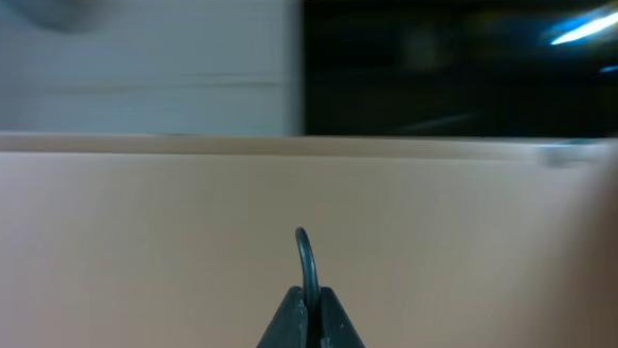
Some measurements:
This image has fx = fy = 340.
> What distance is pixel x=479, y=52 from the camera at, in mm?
From the viewpoint of this photo, pixel x=479, y=52 is 2080 mm away.
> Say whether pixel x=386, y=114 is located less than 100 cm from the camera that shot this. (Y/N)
N
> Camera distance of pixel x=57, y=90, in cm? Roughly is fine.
Pixel x=57, y=90 has a depth from the camera of 216 cm.
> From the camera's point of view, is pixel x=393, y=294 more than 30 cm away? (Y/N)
Y
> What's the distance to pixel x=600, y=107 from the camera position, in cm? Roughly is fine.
Along the camera's viewing axis, pixel x=600, y=107 is 200 cm out.
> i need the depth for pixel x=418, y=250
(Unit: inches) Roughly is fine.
Looking through the camera, pixel x=418, y=250 is about 22 in away.
